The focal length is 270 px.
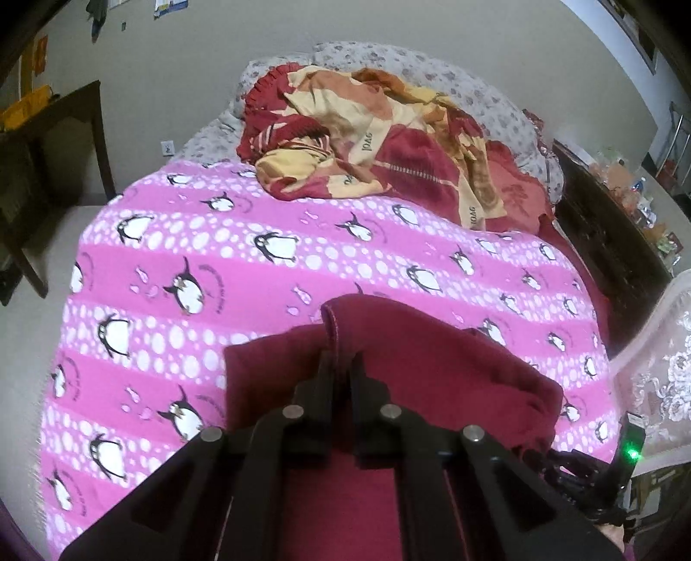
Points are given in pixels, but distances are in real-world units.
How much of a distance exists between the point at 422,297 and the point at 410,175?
0.450 m

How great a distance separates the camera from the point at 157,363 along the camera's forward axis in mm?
228

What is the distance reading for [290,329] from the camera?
0.257 meters

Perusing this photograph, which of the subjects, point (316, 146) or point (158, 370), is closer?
point (158, 370)

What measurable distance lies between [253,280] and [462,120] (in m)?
0.771

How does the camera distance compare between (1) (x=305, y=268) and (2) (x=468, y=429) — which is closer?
(2) (x=468, y=429)

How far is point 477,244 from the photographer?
1.514ft

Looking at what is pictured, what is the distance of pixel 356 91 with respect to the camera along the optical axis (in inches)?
19.41

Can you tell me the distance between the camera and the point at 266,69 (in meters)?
0.579

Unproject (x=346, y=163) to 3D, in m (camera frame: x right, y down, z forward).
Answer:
(0.008, -0.227, 0.441)

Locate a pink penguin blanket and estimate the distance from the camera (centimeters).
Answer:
(259,259), 27.2 centimeters

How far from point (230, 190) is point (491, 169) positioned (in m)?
0.792

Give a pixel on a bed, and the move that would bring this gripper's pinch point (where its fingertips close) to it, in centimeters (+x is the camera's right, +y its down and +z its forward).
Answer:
[425, 252], offset (12.9, -9.2, 26.1)

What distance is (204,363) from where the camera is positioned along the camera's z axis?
0.807 feet

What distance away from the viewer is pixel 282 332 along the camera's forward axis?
0.266 m

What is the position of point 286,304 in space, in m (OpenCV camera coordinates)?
(-0.057, 0.015, 0.268)

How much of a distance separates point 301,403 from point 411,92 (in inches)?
32.65

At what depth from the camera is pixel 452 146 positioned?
63.2cm

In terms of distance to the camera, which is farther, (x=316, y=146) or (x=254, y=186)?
(x=316, y=146)
